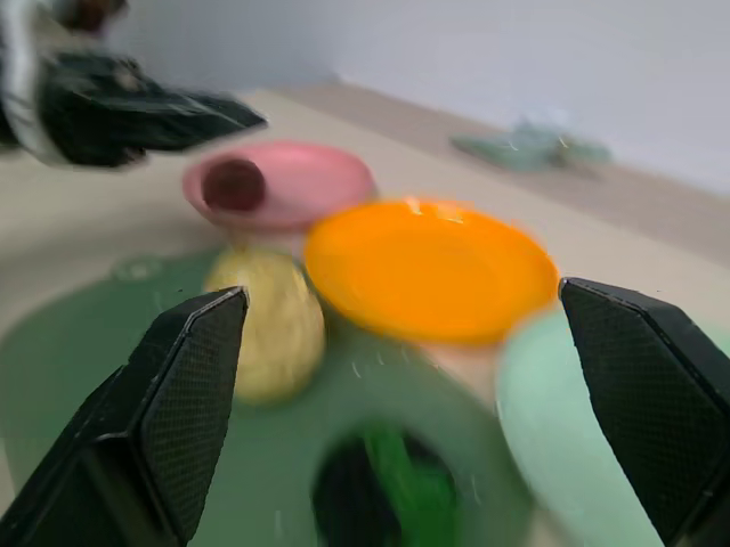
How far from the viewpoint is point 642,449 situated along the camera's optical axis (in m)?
0.071

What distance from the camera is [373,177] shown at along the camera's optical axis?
532 mm

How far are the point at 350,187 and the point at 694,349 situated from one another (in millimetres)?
427

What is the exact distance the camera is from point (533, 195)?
1.681ft

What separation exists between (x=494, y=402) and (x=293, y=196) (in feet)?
0.979

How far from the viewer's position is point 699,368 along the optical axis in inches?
2.42

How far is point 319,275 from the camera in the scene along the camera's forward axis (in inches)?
13.75

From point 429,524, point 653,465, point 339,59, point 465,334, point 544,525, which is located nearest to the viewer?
point 653,465

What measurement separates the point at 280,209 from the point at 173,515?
39.8cm

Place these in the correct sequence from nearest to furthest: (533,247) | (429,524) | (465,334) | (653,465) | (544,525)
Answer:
1. (653,465)
2. (429,524)
3. (544,525)
4. (465,334)
5. (533,247)

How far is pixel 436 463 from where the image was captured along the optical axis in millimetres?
183

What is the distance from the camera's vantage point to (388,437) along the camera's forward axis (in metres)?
0.184

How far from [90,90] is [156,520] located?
0.233 metres

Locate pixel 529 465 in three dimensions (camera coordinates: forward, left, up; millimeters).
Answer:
(217, -82, -94)

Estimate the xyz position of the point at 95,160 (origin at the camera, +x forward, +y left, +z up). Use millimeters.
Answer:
(244, 144, 61)

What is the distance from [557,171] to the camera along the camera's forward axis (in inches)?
22.70

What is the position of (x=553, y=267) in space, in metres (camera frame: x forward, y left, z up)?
(0.358, -0.154, 0.004)

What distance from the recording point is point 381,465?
0.563 feet

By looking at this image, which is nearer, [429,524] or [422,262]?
[429,524]

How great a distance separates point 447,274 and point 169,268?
22.3cm

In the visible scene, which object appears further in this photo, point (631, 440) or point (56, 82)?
point (56, 82)

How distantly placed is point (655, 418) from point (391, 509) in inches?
4.65

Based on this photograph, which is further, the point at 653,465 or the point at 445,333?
the point at 445,333
